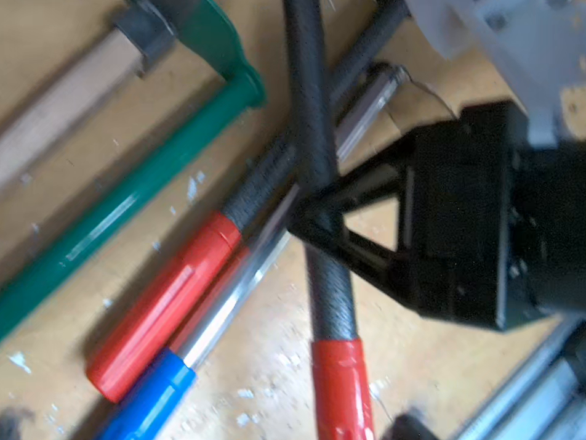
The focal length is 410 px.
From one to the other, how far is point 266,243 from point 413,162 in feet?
0.37

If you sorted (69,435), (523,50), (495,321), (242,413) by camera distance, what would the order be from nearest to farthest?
(495,321)
(523,50)
(69,435)
(242,413)

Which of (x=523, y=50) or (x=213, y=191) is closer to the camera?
(x=523, y=50)

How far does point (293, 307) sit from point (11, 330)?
17.4 cm

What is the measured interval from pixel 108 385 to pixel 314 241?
128 mm

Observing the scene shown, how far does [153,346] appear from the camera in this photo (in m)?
0.22

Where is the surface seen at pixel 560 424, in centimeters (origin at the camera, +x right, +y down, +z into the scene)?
(19.5, 14.5, 38.4)

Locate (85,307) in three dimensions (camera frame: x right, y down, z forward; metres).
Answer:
(-0.120, 0.048, 0.222)

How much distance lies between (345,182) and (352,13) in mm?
198

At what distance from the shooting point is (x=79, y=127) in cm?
23.0

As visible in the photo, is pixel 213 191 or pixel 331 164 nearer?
pixel 331 164

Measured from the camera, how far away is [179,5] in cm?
21.0

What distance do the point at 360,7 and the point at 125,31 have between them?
0.667ft

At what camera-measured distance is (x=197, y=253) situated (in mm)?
235

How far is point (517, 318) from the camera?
0.15 m

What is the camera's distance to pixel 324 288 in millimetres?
211

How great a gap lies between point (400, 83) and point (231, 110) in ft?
0.53

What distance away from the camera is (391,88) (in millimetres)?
319

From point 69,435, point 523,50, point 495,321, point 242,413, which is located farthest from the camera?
point 242,413

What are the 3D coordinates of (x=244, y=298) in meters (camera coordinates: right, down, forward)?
(-0.031, 0.044, 0.252)

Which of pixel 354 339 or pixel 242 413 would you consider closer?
pixel 354 339

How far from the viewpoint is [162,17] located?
230 millimetres

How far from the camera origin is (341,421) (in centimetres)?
19.3
